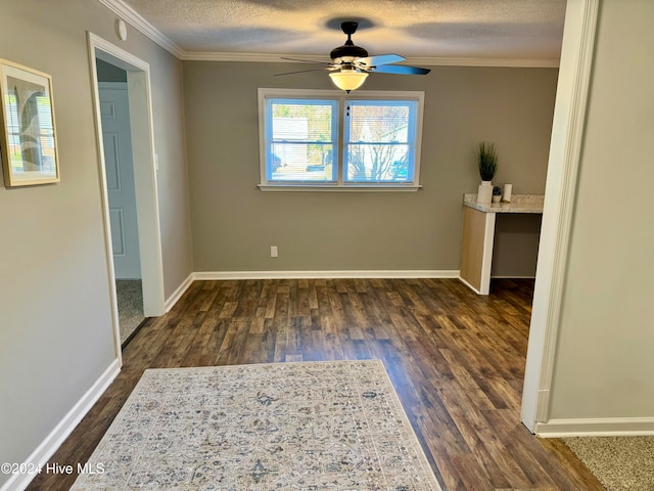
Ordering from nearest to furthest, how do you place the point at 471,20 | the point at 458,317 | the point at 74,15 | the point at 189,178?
the point at 74,15 → the point at 471,20 → the point at 458,317 → the point at 189,178

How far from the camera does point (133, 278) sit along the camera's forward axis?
4750 millimetres

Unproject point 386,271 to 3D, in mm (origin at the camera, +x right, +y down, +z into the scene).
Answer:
(716, 312, 4891)

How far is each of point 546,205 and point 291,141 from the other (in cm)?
307

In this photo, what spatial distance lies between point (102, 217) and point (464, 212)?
3.73 meters

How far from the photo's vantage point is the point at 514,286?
4.64 m

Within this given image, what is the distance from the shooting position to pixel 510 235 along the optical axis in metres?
4.83

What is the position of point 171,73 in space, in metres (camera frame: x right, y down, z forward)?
(-1.52, -1.67, 3.97)

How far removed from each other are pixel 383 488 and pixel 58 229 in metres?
2.00

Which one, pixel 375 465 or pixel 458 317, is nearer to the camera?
pixel 375 465

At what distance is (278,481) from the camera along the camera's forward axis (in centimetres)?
179

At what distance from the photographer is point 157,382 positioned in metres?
2.59

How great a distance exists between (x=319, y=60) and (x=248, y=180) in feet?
4.86

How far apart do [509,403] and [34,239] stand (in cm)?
268

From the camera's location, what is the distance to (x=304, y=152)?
459cm

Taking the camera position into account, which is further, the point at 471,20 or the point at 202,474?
the point at 471,20

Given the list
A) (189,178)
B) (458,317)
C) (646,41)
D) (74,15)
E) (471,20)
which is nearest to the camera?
(646,41)

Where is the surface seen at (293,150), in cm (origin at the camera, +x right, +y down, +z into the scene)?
(-37, -106, 458)

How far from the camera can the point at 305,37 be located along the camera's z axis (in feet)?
11.7

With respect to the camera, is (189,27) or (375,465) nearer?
(375,465)

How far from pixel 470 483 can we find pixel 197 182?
12.7 ft

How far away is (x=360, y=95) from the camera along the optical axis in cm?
448

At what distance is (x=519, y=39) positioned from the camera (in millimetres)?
3584
